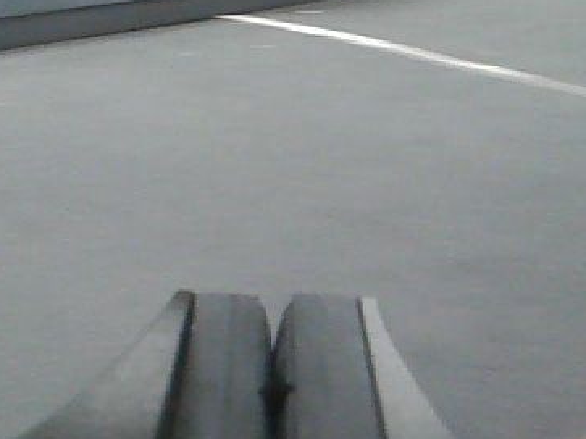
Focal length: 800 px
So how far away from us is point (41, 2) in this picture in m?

1.062 m.

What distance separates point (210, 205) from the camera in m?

0.559 m.

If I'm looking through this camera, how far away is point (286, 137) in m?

0.698 m.

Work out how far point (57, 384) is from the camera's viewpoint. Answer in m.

0.369 m.

